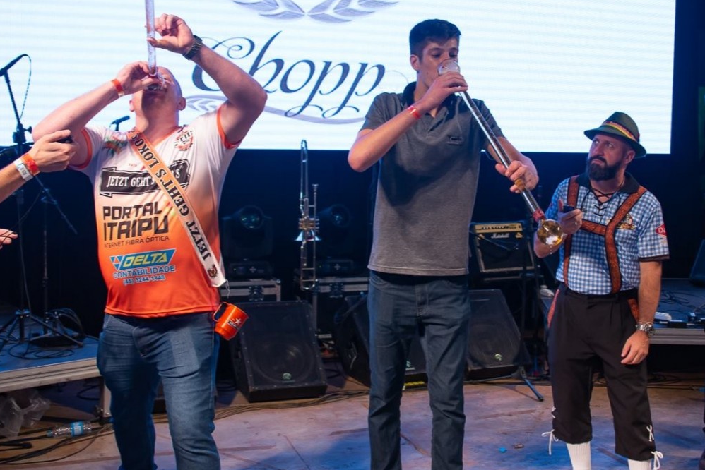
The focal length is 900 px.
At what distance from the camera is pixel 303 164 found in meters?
6.19

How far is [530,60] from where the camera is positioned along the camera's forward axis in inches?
265

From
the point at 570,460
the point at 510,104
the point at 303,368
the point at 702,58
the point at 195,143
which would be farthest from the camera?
the point at 702,58

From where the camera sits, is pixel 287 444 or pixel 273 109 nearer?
pixel 287 444

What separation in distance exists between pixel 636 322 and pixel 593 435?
138cm

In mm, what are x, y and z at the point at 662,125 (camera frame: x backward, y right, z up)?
(-7237, 2558, 901)

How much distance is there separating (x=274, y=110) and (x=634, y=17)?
306 centimetres

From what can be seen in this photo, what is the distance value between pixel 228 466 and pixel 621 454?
6.26 feet

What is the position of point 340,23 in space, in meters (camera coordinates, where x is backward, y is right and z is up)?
(-6.33, -0.08, 1.49)

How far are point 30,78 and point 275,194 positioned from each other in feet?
6.36

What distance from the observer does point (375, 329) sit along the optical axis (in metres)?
3.46

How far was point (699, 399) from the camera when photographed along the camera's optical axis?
18.4ft

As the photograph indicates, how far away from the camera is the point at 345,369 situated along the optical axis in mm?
6236

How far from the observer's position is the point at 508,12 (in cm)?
666

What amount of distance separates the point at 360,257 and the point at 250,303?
1.36 meters

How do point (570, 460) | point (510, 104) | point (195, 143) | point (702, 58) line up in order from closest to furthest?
point (195, 143), point (570, 460), point (510, 104), point (702, 58)

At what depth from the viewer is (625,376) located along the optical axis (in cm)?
346

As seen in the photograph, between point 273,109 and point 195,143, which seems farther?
point 273,109

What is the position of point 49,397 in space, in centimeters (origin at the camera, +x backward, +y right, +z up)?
(-566, -182, -98)

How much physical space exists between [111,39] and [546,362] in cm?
367

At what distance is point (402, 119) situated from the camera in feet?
10.4

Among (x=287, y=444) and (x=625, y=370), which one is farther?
(x=287, y=444)

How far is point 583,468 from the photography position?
3.75m
